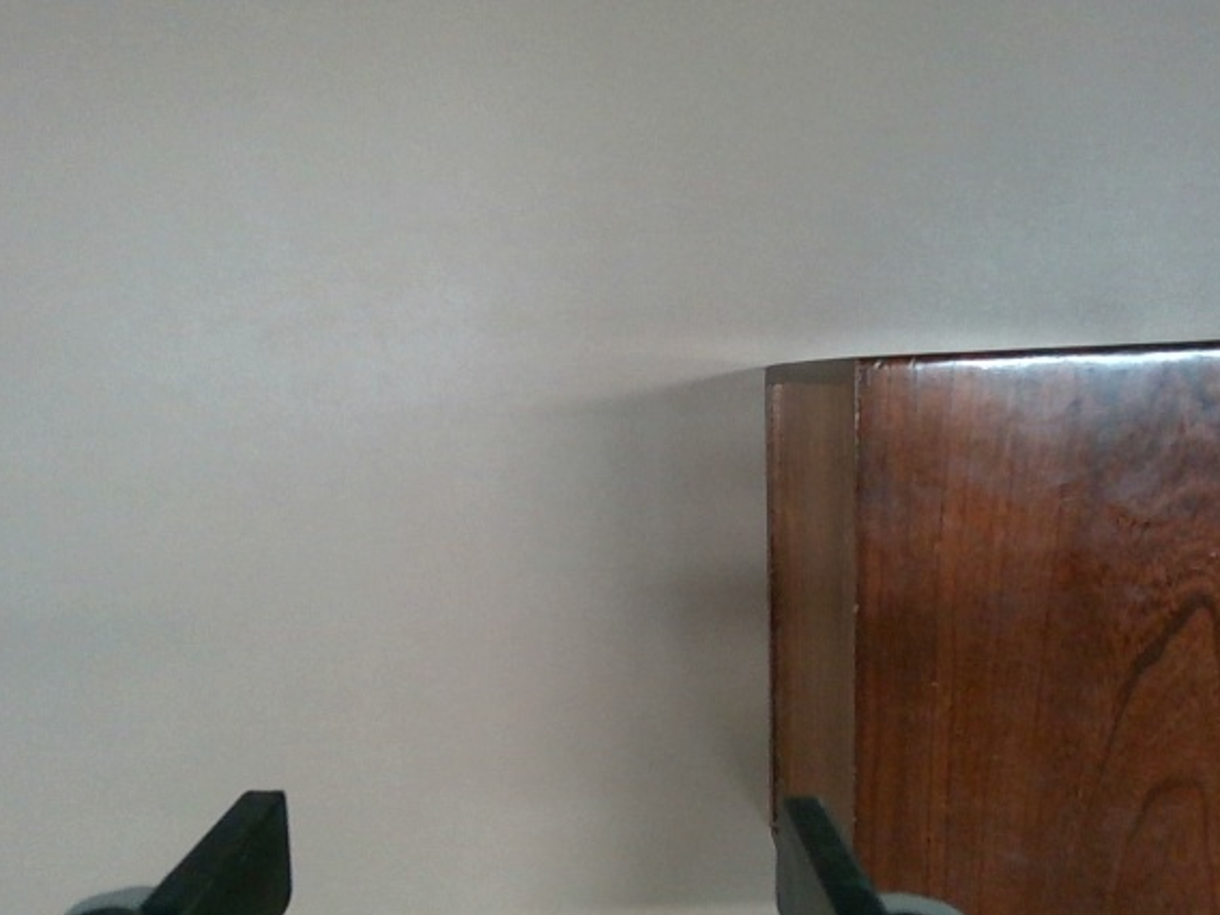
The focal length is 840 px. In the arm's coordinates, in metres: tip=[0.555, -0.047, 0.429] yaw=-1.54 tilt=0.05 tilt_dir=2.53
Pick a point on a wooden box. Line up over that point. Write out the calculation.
Wooden box: pixel (1019, 538)
Where the gripper would land: (589, 531)
Gap right in the picture ≈ 0.203 m
Gap up in the picture ≈ 0.024 m
Picture right, in the arm's axes = (cos(yaw), sin(yaw)) = (cos(-1.54), sin(-1.54)) = (0.031, -1.000)
Picture up, in the arm's axes = (-sin(yaw), cos(yaw)) = (1.000, 0.031)
Move = gap right * picture right + gap up * picture up = 0.203 * (0.031, -1.000) + 0.024 * (1.000, 0.031) = (0.030, -0.202) m
Target = tip + move = (0.555, -0.047) + (0.030, -0.202) = (0.585, -0.249) m
Length of the move = sqrt(0.030^2 + (-0.202)^2) = 0.204 m
Lined up before the move (within 0.02 m)? 0.204 >= 0.02, so no
